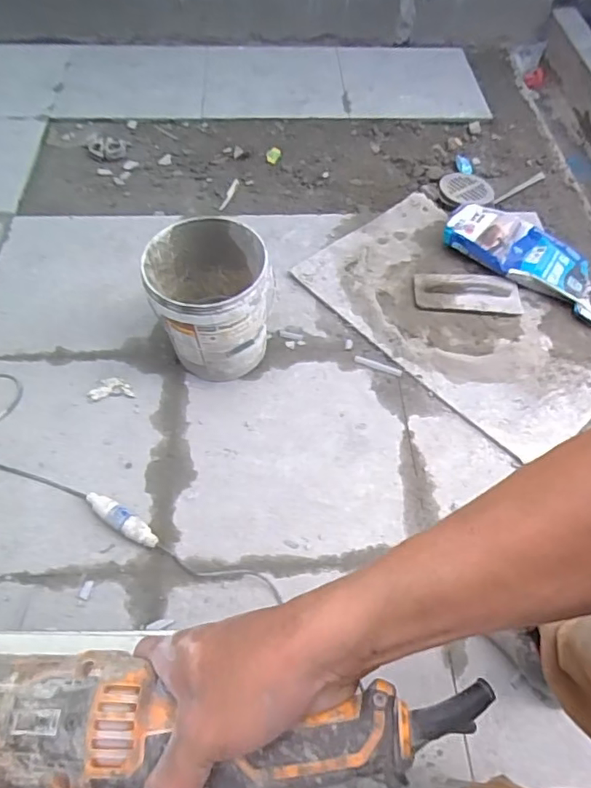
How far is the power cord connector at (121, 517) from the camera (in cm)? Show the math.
Edge pixels: (86, 494), (156, 545)
Physical size: about 19.2 cm
Size in pixels = sqrt((156 - 86)^2 + (545 - 494)^2) = 87 px
Focal length: about 540 px
Depth = focal length * physical size / size in pixels = 540 * 19.2 / 87 = 119.2 cm
